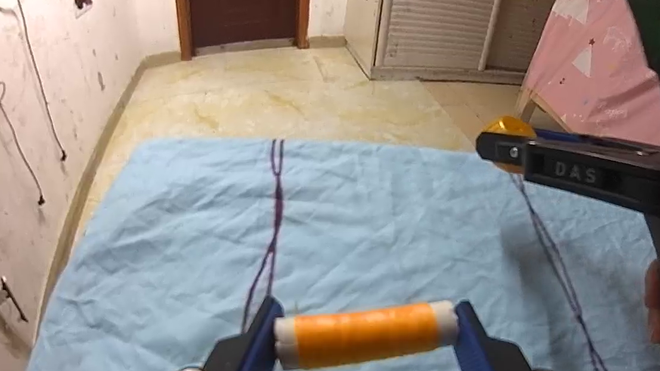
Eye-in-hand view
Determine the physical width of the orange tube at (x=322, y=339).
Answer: 0.015 m
